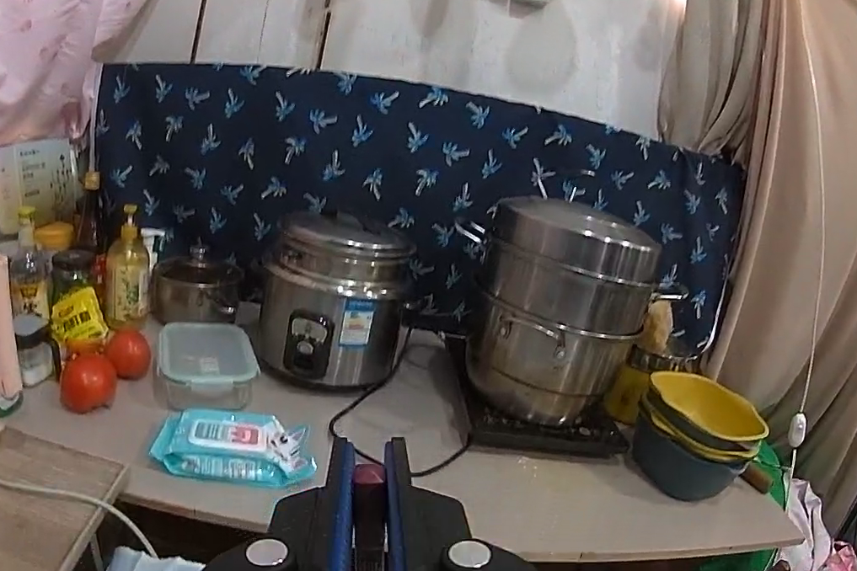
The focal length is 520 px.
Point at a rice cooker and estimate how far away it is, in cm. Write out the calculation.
Pixel: (336, 274)
Edges: (264, 284), (402, 316)
Size in pixels = √((402 - 264)² + (316 - 284)²) = 142 px
True size ≈ 22.6 cm
Distance = focal length × true size / size in pixels = 520 × 22.6 / 142 = 82.8 cm
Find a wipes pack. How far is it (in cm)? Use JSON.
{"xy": [243, 448], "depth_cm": 59.5}
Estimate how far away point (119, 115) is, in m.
0.953
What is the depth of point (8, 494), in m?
0.432
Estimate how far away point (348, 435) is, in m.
0.736
